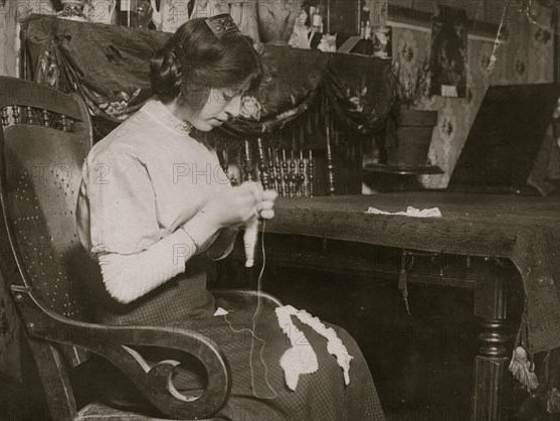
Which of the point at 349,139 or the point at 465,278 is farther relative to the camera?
the point at 349,139

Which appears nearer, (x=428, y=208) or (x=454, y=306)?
(x=428, y=208)

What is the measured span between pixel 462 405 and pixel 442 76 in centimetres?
303

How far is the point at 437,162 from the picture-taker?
5.65 m

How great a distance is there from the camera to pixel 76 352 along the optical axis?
1.70 metres

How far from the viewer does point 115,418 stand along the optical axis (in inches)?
61.6

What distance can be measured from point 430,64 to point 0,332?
3563 mm

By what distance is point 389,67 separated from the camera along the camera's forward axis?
469cm

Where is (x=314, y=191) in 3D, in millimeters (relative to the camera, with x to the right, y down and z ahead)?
(212, -116, 4597)

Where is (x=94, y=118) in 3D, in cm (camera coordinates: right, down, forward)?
(-81, -40, 322)

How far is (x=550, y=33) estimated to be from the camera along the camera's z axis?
6.85 meters

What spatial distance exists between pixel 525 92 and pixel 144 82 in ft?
11.2

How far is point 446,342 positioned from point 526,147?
2.04 meters

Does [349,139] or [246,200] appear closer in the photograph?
[246,200]

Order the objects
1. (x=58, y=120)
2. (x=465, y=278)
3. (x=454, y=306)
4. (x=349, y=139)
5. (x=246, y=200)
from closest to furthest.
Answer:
(x=246, y=200)
(x=465, y=278)
(x=58, y=120)
(x=454, y=306)
(x=349, y=139)

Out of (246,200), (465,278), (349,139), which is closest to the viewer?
(246,200)

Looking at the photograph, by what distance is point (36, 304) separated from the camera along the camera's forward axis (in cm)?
156

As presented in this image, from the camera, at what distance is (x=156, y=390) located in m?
1.48

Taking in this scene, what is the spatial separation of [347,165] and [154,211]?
10.5 ft

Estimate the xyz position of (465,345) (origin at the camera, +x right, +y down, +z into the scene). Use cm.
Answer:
(103, 75, 412)

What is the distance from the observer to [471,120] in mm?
5905

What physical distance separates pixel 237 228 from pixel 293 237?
106 cm

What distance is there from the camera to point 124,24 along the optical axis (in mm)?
3566
